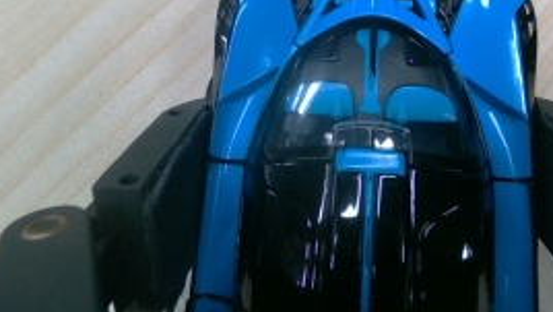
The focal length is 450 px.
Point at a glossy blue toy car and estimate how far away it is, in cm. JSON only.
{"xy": [368, 230], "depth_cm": 7.3}
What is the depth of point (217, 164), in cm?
8.0
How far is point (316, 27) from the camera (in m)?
0.082
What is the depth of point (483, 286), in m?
0.074
